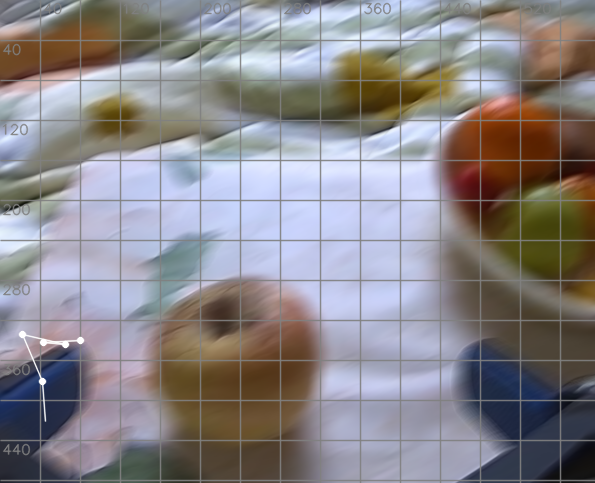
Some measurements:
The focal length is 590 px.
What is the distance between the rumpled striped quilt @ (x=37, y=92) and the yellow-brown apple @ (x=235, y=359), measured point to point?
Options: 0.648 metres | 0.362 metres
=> 0.648 metres
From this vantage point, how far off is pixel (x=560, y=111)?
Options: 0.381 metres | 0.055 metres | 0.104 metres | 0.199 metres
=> 0.381 metres
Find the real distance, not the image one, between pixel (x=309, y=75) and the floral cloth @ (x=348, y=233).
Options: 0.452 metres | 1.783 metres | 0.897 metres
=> 0.452 metres
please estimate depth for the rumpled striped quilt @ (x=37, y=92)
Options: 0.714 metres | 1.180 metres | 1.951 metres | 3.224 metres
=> 0.714 metres
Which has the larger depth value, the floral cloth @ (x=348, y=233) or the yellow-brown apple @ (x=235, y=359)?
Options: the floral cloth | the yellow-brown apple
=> the floral cloth
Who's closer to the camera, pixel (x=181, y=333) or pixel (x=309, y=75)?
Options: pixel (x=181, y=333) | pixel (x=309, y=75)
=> pixel (x=181, y=333)
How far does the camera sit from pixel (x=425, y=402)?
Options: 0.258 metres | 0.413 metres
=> 0.258 metres
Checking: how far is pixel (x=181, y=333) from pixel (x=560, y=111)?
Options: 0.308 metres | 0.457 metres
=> 0.308 metres
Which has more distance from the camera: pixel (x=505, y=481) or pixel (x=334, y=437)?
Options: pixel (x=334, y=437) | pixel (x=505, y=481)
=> pixel (x=334, y=437)
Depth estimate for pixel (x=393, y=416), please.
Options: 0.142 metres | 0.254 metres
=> 0.254 metres
